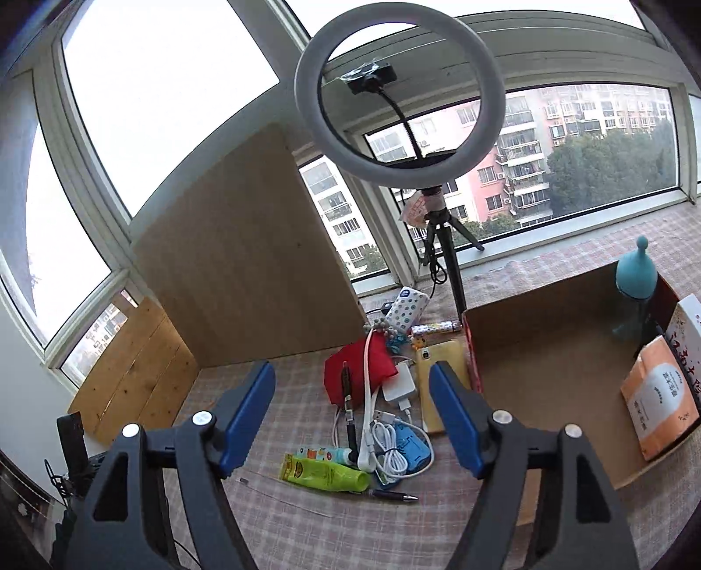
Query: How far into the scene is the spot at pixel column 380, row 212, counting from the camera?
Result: 45.1 cm
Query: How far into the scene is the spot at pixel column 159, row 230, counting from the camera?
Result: 49.5 cm
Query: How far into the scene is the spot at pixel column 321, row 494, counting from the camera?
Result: 28.6 cm
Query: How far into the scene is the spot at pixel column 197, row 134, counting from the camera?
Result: 42.0 cm
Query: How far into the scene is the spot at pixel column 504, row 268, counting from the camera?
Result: 44.7 cm
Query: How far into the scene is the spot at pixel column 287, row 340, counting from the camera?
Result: 53.7 cm
